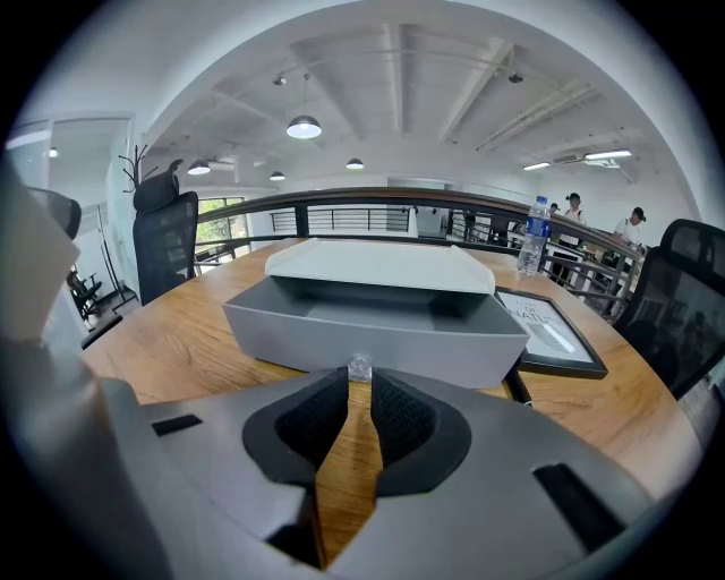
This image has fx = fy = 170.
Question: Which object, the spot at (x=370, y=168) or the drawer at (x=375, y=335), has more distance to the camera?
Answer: The spot at (x=370, y=168)

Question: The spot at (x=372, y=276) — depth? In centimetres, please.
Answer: Around 16.2 cm

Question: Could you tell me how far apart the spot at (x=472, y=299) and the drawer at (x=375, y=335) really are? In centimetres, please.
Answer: Around 13.9 cm

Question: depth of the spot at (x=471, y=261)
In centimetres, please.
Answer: Around 19.0 cm

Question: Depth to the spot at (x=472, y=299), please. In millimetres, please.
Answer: Around 182 mm

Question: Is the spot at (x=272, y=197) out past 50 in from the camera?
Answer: Nope

